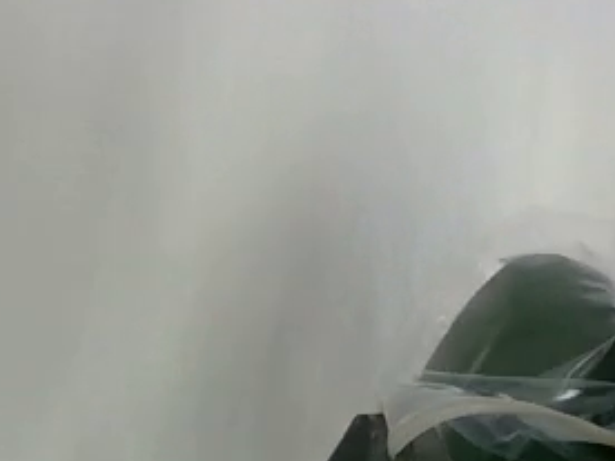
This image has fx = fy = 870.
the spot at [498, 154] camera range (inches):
13
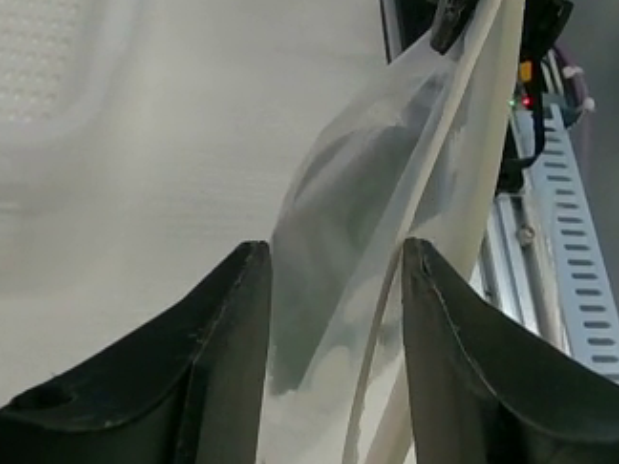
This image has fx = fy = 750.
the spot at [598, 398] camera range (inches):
3
